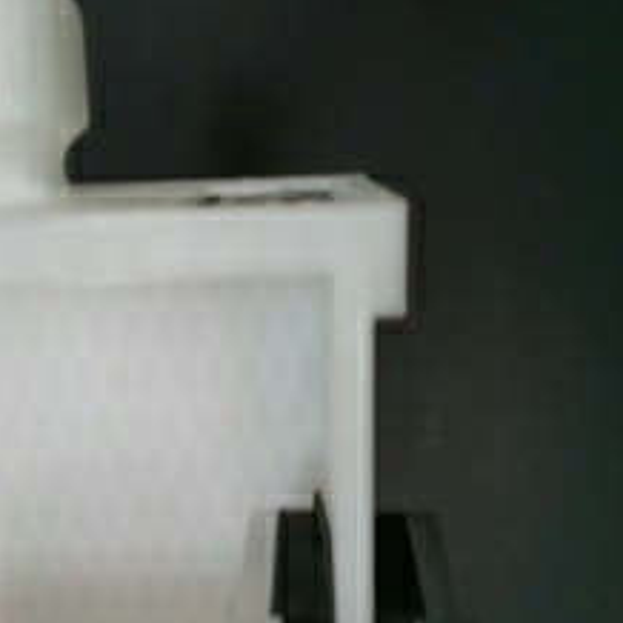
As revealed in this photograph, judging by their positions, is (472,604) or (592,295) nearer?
(592,295)

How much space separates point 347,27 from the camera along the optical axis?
0.424 feet

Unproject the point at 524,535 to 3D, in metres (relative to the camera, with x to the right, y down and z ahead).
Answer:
(0.075, 0.044, 0.159)

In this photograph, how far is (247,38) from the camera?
131 millimetres

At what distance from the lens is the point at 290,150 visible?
136 millimetres

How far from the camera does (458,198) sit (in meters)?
0.14

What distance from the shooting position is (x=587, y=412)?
0.489 feet

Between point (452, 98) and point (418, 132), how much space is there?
0.01 meters

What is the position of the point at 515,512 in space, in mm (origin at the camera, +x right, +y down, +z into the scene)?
(71, 39, 157)

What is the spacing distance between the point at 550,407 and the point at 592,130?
51 mm

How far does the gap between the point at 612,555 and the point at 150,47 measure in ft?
0.59

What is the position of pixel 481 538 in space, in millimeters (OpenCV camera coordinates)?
(60, 45, 159)

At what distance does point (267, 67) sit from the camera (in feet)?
0.43

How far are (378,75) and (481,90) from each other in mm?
30

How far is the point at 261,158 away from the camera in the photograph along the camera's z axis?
0.14 meters

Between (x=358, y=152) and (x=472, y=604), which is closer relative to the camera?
(x=358, y=152)

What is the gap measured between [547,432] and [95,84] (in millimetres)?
156

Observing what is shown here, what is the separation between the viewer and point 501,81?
13.1 centimetres

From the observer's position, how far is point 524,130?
0.436 feet

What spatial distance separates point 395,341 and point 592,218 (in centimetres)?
6.3

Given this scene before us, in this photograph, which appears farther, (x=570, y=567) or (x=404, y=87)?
(x=570, y=567)
